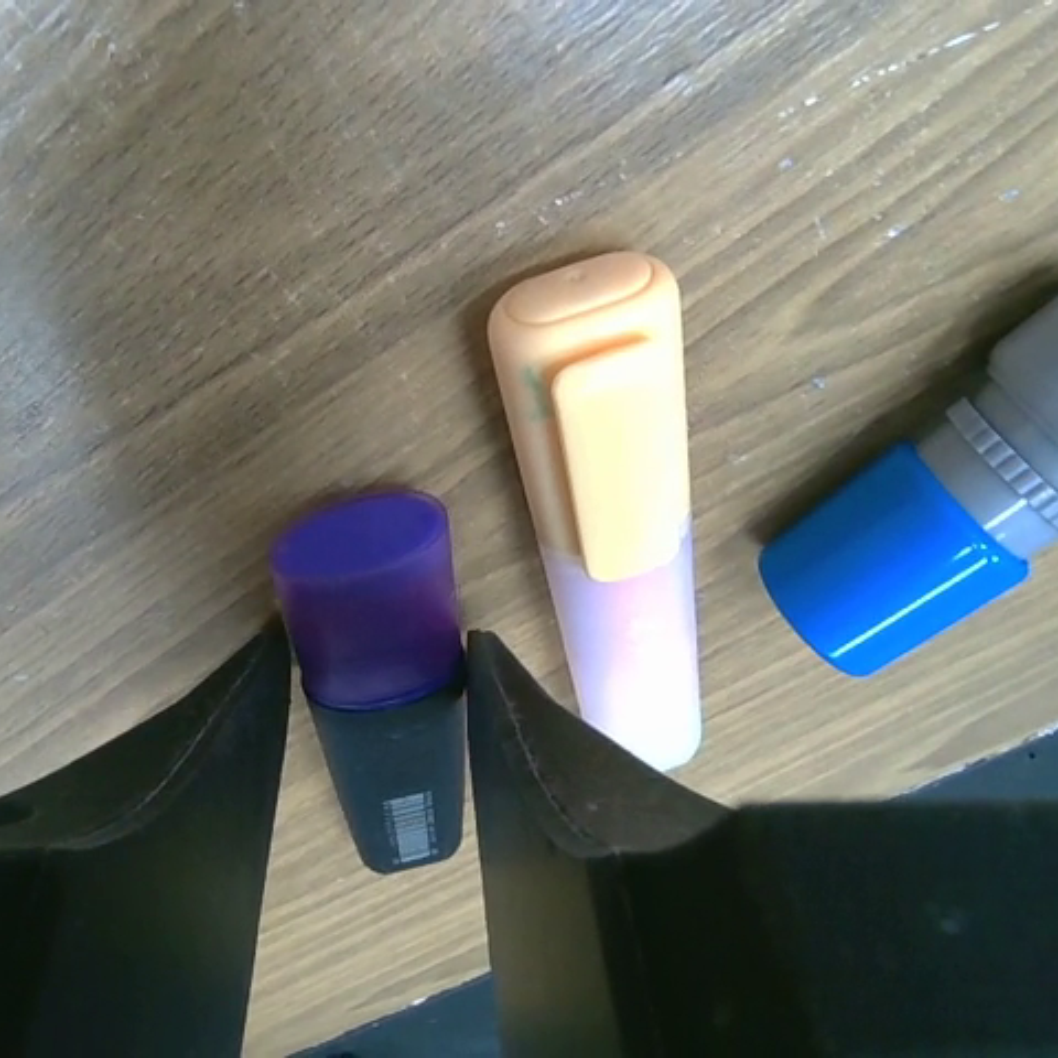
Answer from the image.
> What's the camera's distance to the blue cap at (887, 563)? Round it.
Around 13 centimeters.
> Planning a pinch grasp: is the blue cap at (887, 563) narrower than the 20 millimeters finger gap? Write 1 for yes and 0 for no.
0
